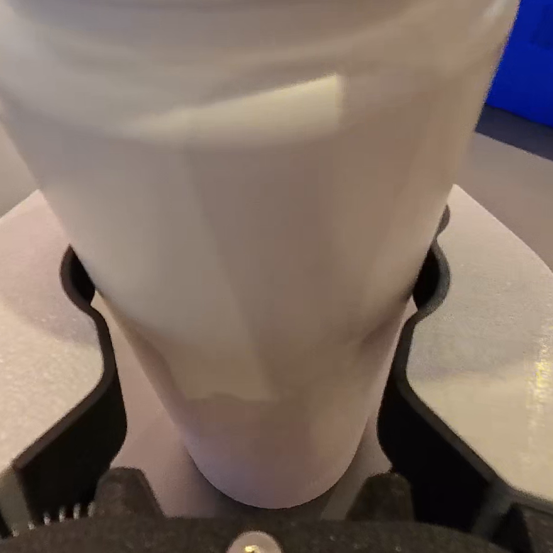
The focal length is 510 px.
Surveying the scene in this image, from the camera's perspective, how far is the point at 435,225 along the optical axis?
0.081 meters

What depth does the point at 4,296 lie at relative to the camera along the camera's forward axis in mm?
85

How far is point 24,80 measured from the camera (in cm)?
4.7

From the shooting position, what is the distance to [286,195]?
53mm

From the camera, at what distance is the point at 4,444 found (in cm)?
6.6

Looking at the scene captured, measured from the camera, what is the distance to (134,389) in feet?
0.726

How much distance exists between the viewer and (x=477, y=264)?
3.86 inches

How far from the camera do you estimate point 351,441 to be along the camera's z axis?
15.2 centimetres

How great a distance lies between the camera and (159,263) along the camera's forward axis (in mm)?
64
